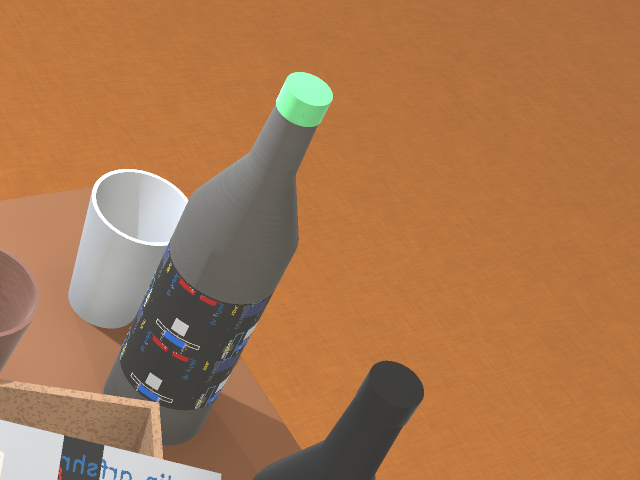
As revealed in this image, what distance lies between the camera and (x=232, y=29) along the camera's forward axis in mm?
2627

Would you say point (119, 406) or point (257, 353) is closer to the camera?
point (119, 406)

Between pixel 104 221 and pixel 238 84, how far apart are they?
1.465 metres

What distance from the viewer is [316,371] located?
83.86 inches

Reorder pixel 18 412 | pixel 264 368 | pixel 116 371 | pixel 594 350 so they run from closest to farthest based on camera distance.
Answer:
pixel 18 412 < pixel 116 371 < pixel 264 368 < pixel 594 350

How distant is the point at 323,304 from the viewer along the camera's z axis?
2231 millimetres

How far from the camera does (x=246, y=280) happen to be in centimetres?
98.5

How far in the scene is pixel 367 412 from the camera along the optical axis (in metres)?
0.777

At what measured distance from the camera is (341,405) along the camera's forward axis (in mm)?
2103

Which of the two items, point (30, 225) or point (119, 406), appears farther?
point (30, 225)

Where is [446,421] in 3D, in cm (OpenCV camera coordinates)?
(17.5, 25.1, 215.8)

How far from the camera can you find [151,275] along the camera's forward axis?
1.112 metres

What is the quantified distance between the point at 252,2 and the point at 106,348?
5.402ft

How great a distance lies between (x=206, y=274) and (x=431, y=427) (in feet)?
3.933

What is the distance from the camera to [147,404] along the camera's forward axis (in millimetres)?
1013

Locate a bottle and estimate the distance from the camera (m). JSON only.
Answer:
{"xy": [220, 270], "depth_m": 0.979}

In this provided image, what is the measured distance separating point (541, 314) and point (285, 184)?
4.905 feet

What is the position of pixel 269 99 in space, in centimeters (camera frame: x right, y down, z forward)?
(-8.2, -22.7, 252.8)
